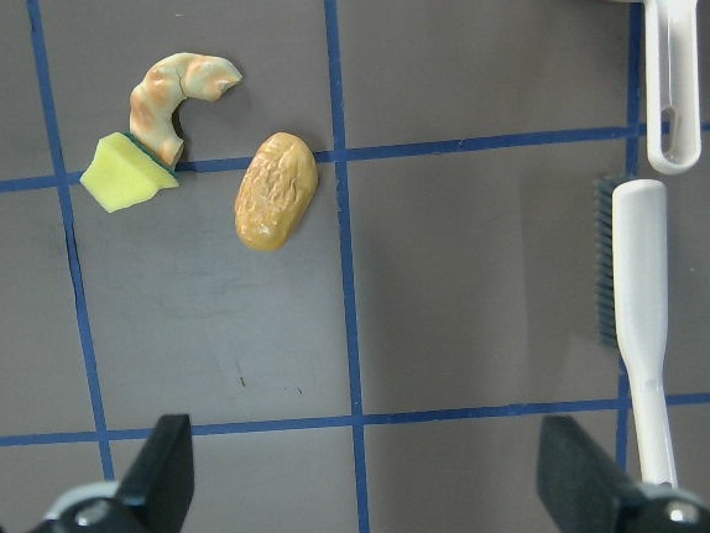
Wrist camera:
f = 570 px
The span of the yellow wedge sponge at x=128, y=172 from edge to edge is 5.3 cm.
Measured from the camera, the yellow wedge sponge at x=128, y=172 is 43.7 cm away.
